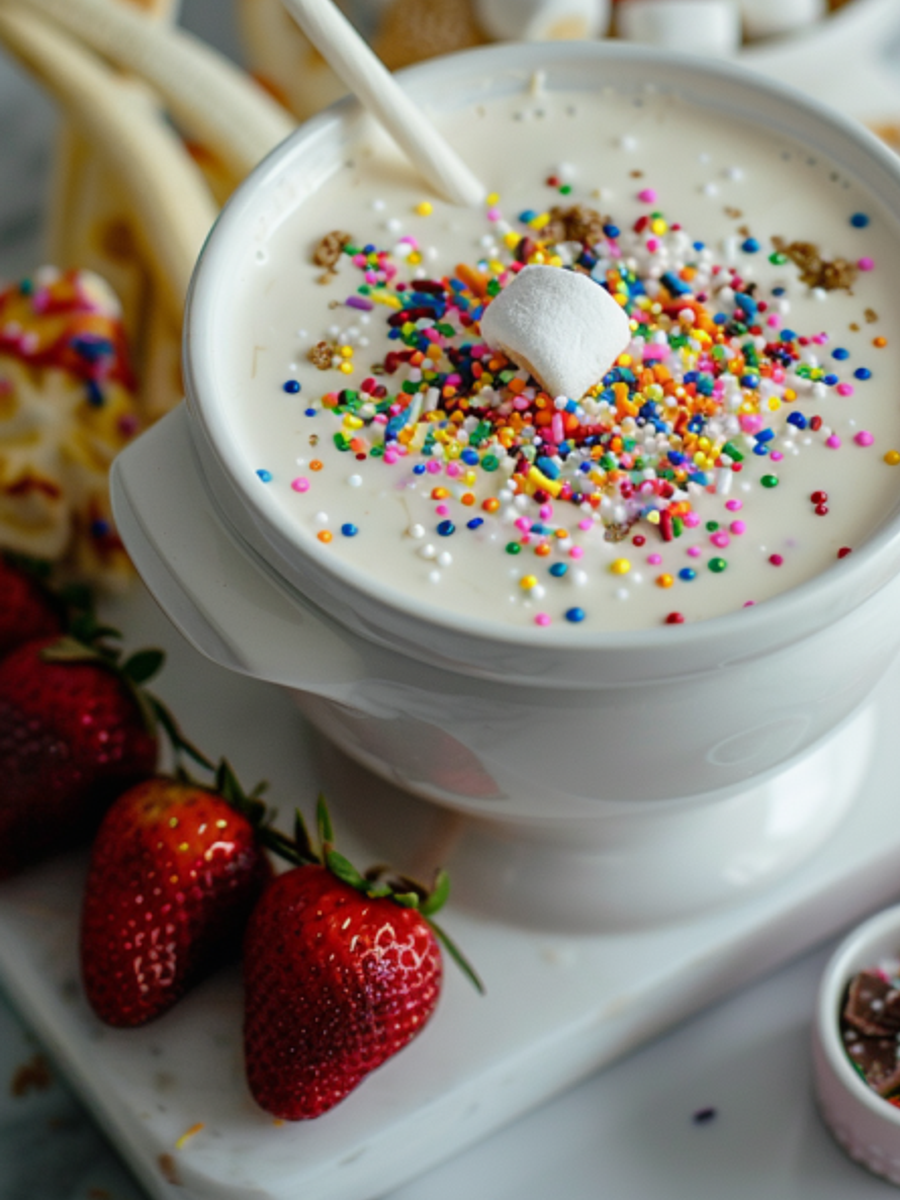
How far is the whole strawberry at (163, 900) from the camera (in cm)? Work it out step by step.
Endpoints: (153, 777), (153, 1019)
Real size ≈ 4.0 cm
Size in the image = 1019 - 777 = 242 px
Focal length ≈ 3100 px
Depth = focal length * real size / size in the image = 3100 * 4.0 / 242 = 51.2 cm
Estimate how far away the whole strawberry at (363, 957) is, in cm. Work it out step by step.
Endpoints: (320, 797), (320, 1114)
Real size ≈ 5.2 cm
Size in the image = 1114 - 797 = 317 px
Depth = focal length * real size / size in the image = 3100 * 5.2 / 317 = 50.9 cm
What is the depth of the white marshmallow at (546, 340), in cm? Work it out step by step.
Endpoints: (504, 286), (608, 370)
Real size ≈ 2.1 cm
Size in the image = sqrt((608 - 504)^2 + (370 - 286)^2) = 134 px
Depth = focal length * real size / size in the image = 3100 * 2.1 / 134 = 48.6 cm
